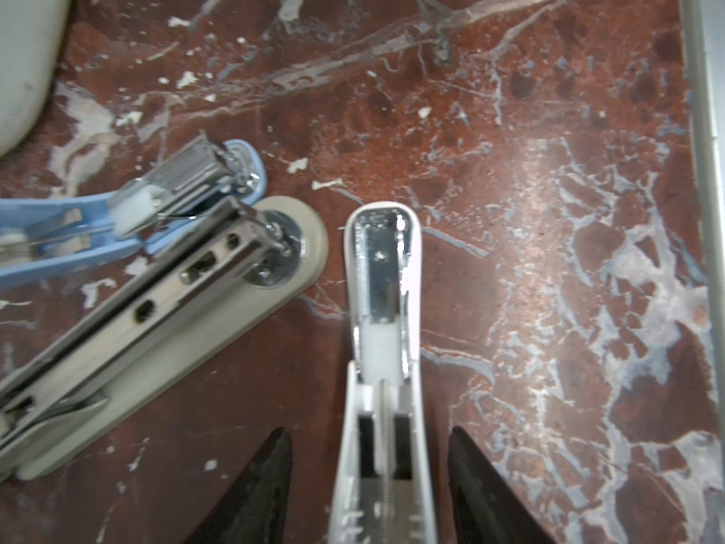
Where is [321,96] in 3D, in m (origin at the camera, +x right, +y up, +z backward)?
(-0.017, 0.070, -0.130)

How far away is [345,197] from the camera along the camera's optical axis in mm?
124

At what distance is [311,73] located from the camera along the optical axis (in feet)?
0.432

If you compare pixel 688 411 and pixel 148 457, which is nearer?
pixel 688 411

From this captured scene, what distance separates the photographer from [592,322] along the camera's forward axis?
106mm

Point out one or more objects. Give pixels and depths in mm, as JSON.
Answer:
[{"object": "white stapler", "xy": [384, 302], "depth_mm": 114}]

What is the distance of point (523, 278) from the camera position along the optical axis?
4.37 inches

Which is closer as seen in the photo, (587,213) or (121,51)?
(587,213)

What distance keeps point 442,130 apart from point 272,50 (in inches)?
3.27

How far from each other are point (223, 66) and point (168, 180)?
2.35 inches

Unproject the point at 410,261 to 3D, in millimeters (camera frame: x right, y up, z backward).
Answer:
(18, 4, -115)

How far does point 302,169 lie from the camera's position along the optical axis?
0.128 m

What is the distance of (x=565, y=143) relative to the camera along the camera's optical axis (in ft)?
0.370

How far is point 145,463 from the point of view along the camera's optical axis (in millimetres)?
127

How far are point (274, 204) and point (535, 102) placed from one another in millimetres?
108

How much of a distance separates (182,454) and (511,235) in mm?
152

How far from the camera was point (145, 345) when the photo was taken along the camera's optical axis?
10.5 cm

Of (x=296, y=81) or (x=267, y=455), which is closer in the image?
(x=267, y=455)
